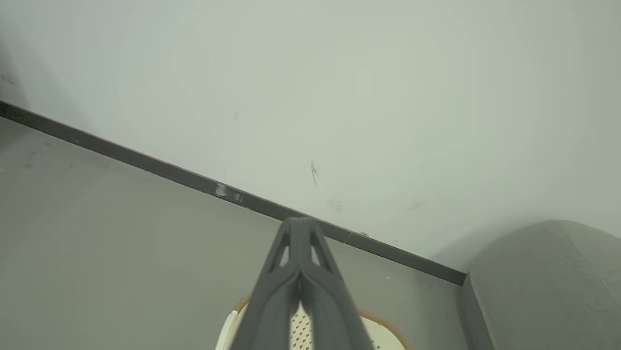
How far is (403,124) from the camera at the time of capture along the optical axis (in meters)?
0.604

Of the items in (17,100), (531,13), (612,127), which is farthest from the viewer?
(17,100)

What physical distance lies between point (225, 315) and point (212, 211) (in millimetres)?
266

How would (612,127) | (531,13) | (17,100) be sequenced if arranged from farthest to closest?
(17,100), (612,127), (531,13)

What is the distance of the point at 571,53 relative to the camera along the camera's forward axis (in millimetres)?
489

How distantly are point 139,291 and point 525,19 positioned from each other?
0.784 metres

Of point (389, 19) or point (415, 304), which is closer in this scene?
point (389, 19)

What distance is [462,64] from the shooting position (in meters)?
0.529

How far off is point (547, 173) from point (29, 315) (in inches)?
37.35

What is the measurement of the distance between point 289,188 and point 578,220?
65.2 cm

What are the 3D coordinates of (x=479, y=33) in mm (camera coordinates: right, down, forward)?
(276, -232, 498)

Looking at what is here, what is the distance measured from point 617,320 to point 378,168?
0.447m

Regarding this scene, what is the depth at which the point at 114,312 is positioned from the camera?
18.44 inches

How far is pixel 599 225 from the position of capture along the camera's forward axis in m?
0.651

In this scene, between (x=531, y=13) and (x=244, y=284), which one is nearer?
(x=531, y=13)

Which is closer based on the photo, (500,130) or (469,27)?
(469,27)

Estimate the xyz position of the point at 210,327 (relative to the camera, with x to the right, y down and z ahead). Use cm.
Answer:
(-17.4, 26.7, 51.0)

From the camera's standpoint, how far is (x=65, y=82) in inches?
25.88

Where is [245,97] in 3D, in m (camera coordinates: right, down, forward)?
(-0.133, -0.158, 0.620)

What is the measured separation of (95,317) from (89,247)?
0.144 meters

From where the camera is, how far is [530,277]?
0.551m

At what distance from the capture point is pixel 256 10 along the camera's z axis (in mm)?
531

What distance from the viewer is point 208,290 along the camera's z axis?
22.09 inches
